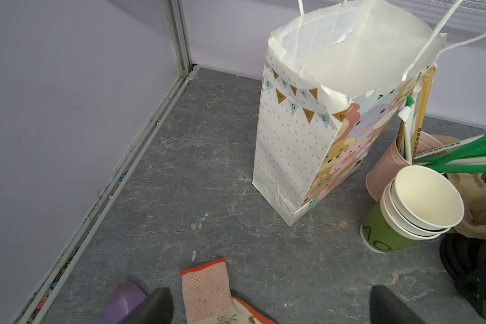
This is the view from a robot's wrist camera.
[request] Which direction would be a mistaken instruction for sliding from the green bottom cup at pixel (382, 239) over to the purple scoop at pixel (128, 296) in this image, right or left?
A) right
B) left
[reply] A
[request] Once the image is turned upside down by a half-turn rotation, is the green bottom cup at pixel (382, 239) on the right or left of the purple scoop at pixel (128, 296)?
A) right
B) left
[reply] B
